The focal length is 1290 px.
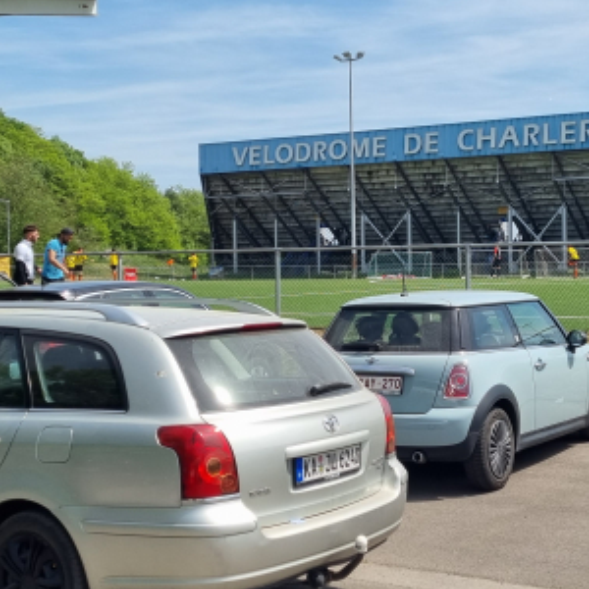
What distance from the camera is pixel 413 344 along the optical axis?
10002 mm

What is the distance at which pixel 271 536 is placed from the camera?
564 cm

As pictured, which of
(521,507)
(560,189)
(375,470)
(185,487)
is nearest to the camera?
(185,487)

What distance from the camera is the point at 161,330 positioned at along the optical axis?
5887mm

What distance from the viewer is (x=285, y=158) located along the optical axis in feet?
239

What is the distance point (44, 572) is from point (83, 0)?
29.3ft

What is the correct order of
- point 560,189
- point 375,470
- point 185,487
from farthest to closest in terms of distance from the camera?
point 560,189 → point 375,470 → point 185,487

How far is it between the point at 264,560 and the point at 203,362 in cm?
92

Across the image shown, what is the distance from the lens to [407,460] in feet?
31.7

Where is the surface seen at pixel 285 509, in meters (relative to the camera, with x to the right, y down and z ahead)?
(-0.04, 0.96, 5.78)

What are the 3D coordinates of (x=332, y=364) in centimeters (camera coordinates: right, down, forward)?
(20, 36, 663)

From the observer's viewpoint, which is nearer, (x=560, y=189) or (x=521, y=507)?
(x=521, y=507)

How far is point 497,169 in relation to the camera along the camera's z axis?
66.0 meters

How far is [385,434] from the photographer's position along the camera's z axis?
6.66m

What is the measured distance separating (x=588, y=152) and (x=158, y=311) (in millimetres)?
58314

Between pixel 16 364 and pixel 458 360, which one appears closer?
pixel 16 364

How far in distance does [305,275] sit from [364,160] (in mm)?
44076

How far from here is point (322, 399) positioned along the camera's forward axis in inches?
246

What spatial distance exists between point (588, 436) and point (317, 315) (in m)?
11.2

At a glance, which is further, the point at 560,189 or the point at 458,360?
the point at 560,189

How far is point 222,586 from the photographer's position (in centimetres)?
548

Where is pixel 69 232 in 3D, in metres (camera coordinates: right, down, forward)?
(-3.25, -0.90, 18.57)

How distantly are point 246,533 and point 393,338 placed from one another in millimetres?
4736
